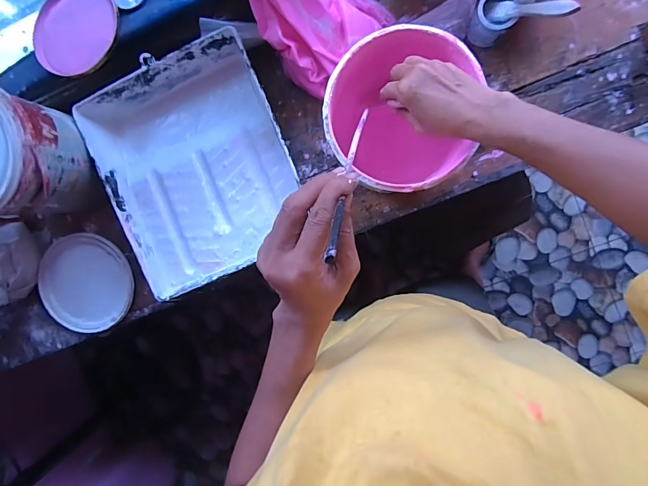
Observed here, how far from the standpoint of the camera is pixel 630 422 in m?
0.201

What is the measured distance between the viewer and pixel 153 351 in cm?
143.5

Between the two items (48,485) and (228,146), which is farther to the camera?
(48,485)

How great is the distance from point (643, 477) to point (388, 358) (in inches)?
6.28

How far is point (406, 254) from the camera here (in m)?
1.265

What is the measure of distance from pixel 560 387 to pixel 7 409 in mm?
1252

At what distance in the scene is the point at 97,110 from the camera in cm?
58.3

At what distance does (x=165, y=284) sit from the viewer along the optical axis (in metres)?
0.601

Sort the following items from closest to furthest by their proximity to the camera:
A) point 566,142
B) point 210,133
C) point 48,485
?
point 566,142, point 210,133, point 48,485

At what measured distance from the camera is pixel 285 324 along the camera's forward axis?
1.042 ft

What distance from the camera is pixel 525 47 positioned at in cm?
57.2

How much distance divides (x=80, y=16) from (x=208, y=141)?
10.72 inches

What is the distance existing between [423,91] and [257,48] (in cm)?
33.1

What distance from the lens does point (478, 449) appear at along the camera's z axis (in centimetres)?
21.0

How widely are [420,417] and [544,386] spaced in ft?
0.252

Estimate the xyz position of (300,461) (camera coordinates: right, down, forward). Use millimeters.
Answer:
(-15, 136, 228)

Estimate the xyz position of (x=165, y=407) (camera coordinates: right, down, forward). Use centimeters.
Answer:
(-62.5, 64.6, 142.5)

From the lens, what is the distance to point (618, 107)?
56.2 centimetres

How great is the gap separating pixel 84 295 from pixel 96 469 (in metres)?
0.809

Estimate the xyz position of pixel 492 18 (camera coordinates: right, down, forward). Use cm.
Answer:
(23.5, -31.5, 52.3)

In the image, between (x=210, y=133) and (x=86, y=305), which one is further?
(x=86, y=305)

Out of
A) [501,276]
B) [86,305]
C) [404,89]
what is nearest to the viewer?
[404,89]

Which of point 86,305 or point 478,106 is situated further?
point 86,305
